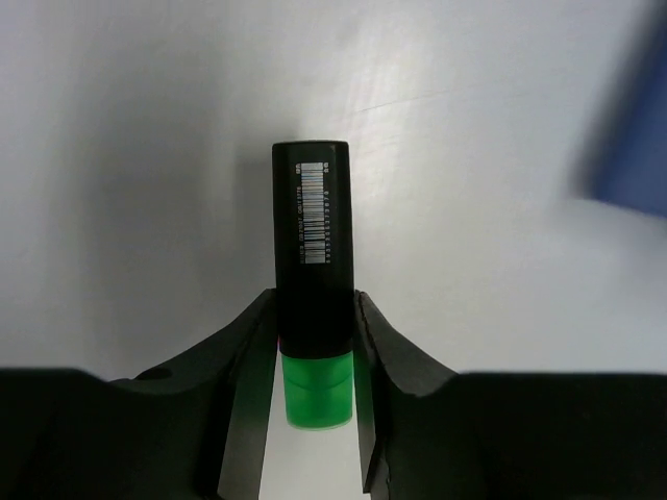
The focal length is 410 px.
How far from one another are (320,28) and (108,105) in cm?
9.2

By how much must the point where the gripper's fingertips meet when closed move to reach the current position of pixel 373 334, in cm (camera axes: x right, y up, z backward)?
(1.6, -0.3, 4.9)

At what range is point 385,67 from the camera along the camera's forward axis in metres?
0.173

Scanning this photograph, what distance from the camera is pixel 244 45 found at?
164 millimetres

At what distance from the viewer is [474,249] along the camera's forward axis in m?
0.205

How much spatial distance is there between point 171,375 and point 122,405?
0.113 ft

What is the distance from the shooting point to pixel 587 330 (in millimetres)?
230

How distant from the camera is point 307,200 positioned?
0.125 m

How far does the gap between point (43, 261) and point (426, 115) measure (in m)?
0.183

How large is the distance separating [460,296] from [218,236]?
0.125 metres

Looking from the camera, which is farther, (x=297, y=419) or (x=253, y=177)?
(x=253, y=177)

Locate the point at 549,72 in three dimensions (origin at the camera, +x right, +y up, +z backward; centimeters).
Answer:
(9.7, 8.3, -18.2)

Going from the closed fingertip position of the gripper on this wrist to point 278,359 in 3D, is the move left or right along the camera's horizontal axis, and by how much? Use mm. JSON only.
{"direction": "left", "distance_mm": 22}

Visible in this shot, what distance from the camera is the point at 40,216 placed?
0.174m

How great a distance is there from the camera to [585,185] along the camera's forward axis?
0.662 ft

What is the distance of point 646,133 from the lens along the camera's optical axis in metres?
0.184

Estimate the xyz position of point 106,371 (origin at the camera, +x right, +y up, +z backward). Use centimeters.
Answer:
(-11.2, -5.7, -20.0)

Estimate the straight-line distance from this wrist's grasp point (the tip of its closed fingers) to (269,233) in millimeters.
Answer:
53

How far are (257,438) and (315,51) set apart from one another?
147mm

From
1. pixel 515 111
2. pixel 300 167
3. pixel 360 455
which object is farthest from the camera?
pixel 515 111

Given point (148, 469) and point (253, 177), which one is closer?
point (148, 469)

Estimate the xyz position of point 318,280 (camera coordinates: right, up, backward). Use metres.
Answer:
(-0.005, -0.008, -0.129)

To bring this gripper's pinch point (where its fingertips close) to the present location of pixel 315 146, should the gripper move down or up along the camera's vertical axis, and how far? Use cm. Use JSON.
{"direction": "up", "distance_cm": 5.0}

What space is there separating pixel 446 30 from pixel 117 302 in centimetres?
19.1

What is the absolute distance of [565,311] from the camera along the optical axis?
0.224 meters

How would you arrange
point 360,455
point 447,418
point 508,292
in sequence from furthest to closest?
point 508,292 > point 360,455 > point 447,418

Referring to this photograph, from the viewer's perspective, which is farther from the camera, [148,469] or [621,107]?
[621,107]
